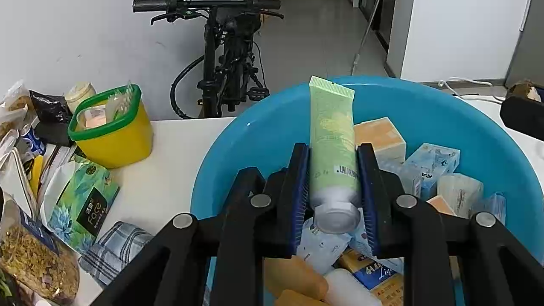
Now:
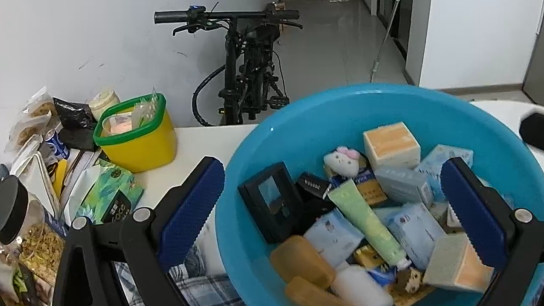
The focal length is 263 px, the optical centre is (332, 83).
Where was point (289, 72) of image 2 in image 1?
[269, 63]
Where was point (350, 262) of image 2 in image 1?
[335, 266]
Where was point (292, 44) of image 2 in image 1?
[272, 35]
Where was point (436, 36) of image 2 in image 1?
[418, 30]
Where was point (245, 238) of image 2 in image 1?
hidden
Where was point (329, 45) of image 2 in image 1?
[310, 37]
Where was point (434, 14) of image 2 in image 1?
[418, 8]
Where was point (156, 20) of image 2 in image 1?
[135, 8]
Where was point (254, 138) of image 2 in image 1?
[233, 130]
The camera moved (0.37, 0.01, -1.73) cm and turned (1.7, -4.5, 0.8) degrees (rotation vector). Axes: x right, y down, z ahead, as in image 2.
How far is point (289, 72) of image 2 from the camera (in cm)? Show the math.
Match in image 1: (269, 63)
Lens distortion: small
With the camera's turn undone = (269, 63) rotated by (-1.7, 4.5, -0.8) degrees = (290, 72)
Disparity in x = 290 − 289 = 1 px, too small to triangulate
Estimated depth ≈ 210.0 cm
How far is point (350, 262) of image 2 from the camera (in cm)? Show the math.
Match in image 1: (335, 266)
Lens distortion: too large to triangulate
Estimated depth ≈ 22.5 cm
